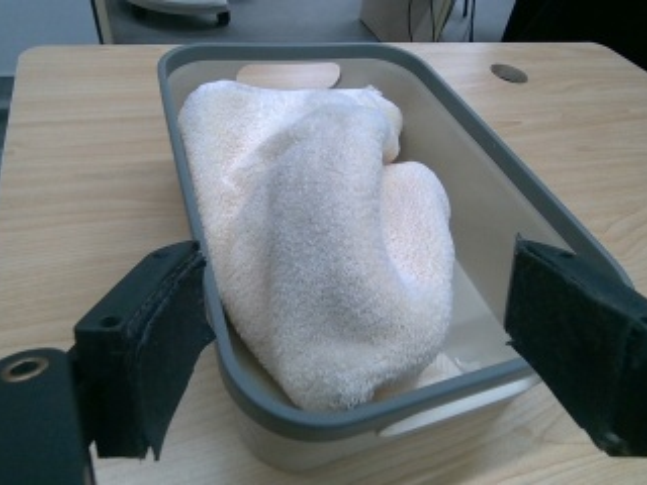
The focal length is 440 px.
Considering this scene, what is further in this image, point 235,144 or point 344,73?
point 344,73

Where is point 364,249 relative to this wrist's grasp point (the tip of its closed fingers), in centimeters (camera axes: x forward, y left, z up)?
(5.4, -0.9, 0.5)

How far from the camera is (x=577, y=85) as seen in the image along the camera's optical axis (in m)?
0.573

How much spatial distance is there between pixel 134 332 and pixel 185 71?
10.62 inches

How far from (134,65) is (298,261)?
357 millimetres

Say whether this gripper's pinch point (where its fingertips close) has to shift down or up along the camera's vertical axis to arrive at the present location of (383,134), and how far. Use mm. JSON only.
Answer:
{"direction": "up", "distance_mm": 61}

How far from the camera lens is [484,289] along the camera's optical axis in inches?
11.71

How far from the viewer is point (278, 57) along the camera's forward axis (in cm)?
31.7

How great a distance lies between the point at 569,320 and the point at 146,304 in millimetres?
75

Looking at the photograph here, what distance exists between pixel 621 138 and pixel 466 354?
15.14 inches

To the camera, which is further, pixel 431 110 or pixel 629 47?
pixel 629 47

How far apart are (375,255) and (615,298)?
0.100 meters

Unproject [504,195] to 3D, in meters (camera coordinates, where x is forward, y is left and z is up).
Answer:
(0.274, -0.111, 0.029)

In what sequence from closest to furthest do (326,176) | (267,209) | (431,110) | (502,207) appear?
(326,176) < (267,209) < (502,207) < (431,110)

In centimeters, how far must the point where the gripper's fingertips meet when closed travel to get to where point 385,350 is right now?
5.5

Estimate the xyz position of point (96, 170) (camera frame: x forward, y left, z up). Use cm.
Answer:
(32.4, 17.1, 5.4)

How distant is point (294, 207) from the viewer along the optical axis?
191 mm

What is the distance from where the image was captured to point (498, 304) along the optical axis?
0.287 meters

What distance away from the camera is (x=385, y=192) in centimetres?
25.2

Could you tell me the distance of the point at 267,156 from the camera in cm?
24.2

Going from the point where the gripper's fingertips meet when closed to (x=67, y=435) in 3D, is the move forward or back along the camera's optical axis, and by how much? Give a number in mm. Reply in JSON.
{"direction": "back", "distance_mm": 64}

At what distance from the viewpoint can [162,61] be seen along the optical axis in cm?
26.9

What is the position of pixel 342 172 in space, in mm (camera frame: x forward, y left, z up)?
(186, -8, 29)

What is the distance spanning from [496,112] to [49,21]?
1273 millimetres

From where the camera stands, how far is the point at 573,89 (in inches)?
22.23

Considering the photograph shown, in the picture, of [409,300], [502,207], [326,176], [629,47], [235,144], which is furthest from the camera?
[629,47]

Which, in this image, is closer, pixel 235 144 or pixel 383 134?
pixel 383 134
